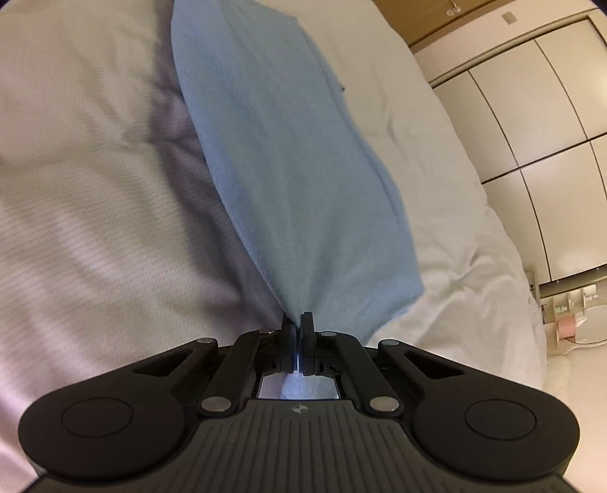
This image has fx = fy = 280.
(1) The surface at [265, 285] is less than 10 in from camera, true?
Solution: yes
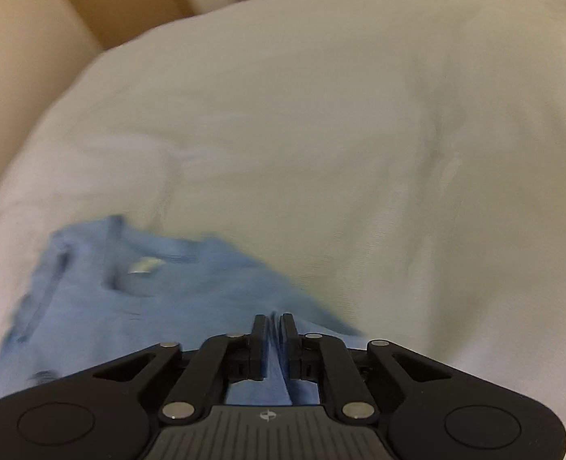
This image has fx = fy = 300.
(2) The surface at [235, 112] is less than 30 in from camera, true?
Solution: yes
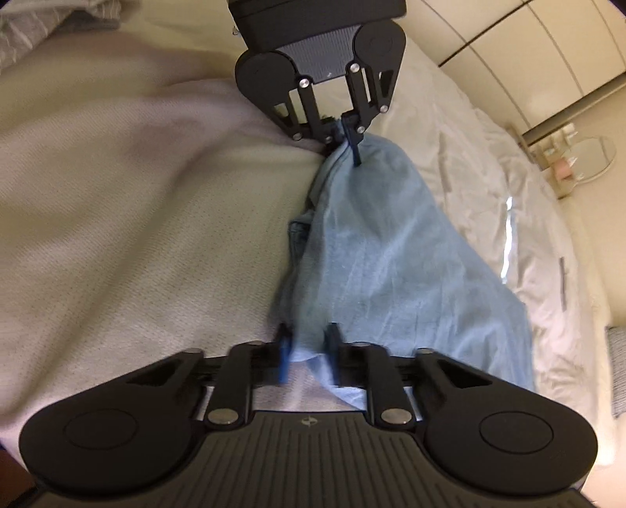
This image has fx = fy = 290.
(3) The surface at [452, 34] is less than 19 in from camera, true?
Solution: no
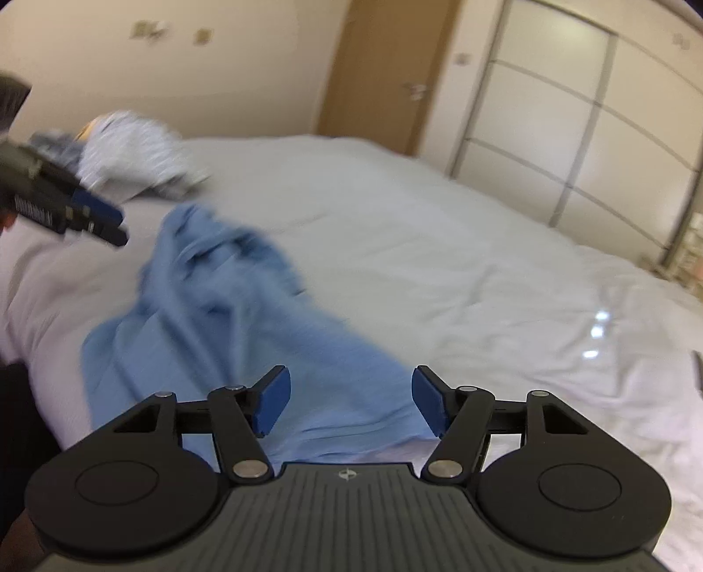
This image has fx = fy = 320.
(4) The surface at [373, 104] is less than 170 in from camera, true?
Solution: yes
